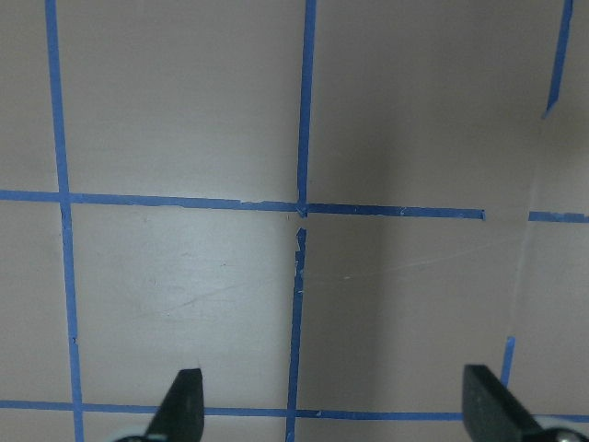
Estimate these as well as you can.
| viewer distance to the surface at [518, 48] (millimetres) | 413 |
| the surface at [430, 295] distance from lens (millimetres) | 464 |
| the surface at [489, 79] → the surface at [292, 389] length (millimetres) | 388 |
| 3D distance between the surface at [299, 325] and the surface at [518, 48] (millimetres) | 357 |
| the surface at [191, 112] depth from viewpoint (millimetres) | 418 |
